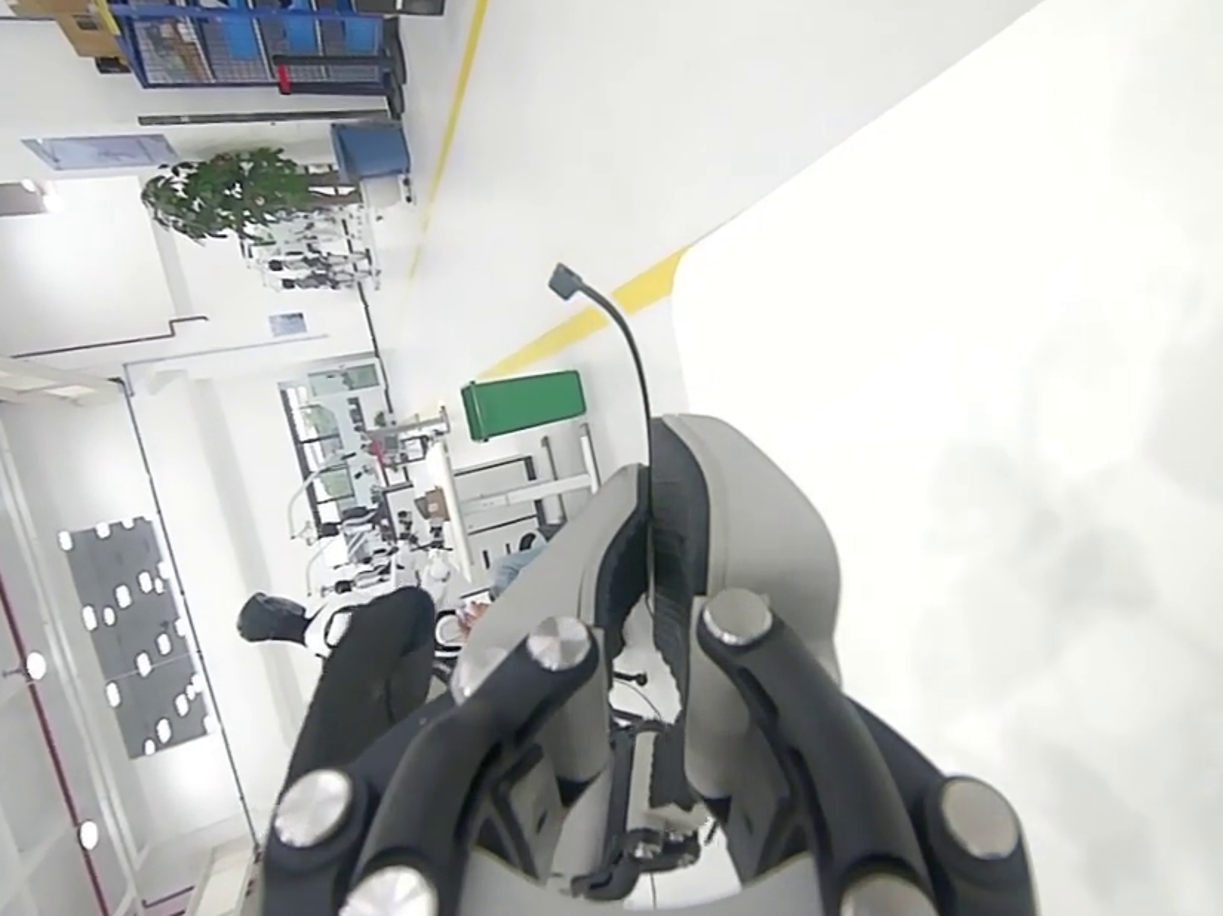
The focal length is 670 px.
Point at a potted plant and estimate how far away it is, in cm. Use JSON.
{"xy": [242, 190], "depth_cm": 453.9}
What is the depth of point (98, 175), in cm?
437.6
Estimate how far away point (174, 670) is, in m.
5.67
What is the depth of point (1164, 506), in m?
0.22
